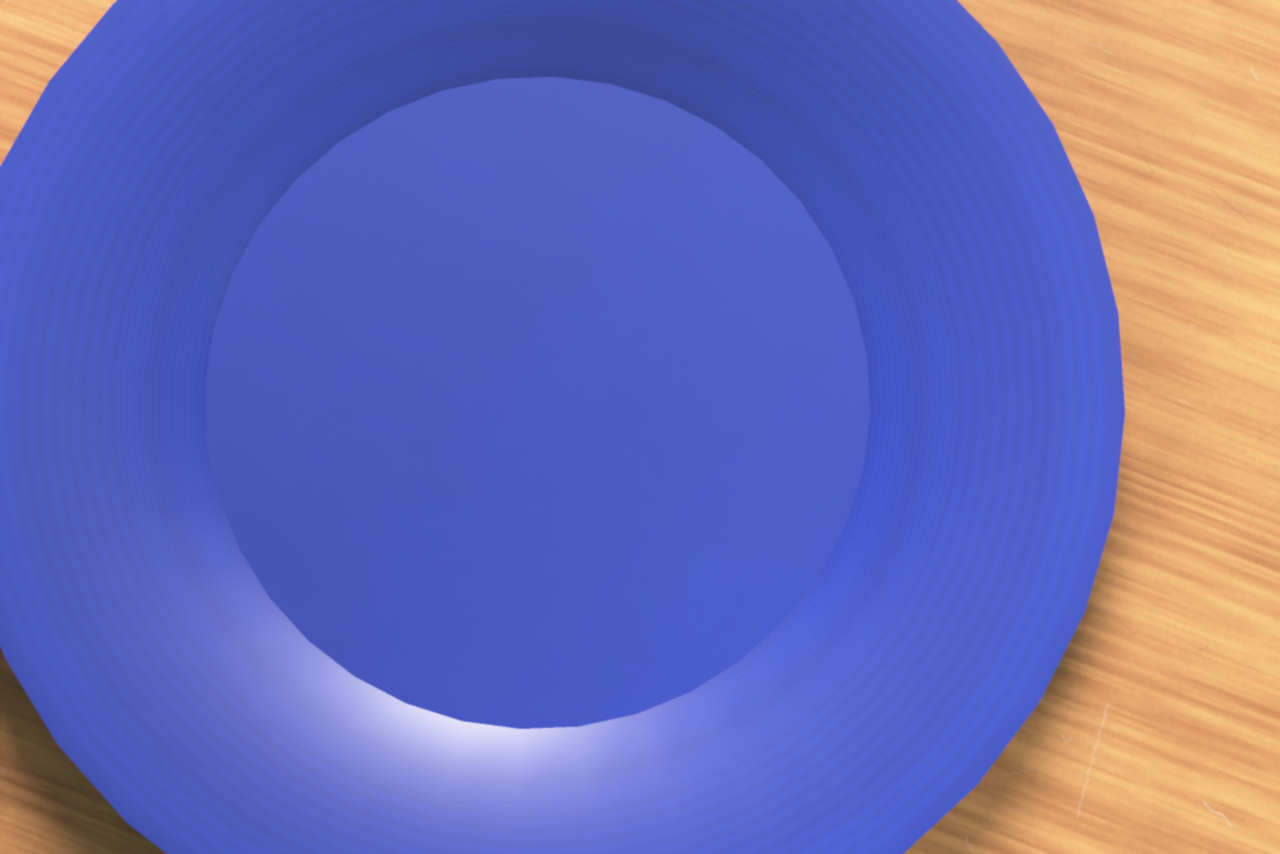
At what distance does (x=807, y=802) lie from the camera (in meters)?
0.680

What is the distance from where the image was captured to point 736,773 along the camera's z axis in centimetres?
68.3

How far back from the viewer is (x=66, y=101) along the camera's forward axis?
2.307ft

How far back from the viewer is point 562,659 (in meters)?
0.693

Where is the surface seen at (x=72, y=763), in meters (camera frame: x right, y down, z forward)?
(-0.107, 0.063, 0.694)

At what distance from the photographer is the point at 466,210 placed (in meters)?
0.709

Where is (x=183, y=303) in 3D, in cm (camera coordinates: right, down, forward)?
(-8.7, -2.4, 70.3)

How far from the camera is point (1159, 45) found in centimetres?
71.9

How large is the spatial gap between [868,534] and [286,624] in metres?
0.111

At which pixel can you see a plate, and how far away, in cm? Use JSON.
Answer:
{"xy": [546, 421], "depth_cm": 70.2}

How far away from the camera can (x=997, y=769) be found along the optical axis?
69.3 centimetres

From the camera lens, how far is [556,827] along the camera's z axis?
2.234 feet

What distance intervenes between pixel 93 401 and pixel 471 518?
75mm

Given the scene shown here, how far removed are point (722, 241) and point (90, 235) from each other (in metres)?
0.121
